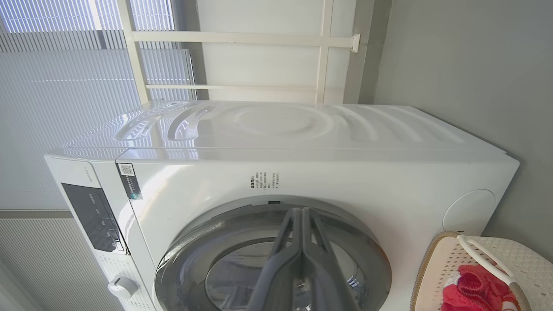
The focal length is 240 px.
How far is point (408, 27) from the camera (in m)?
0.73
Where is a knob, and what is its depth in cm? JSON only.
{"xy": [123, 288], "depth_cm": 48.5}
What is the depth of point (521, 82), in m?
0.40
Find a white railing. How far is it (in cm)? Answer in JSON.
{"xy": [321, 41], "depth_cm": 93.3}
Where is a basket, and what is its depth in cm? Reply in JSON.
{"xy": [551, 297], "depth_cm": 30.0}
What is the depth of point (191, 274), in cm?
43.5
